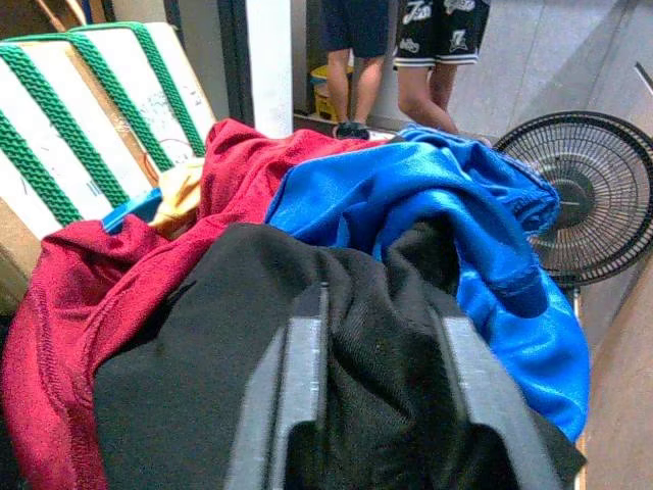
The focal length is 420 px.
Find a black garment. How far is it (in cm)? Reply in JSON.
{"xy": [447, 20], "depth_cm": 125.6}
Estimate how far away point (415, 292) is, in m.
0.097
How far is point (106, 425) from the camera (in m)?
0.115
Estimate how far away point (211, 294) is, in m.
0.132
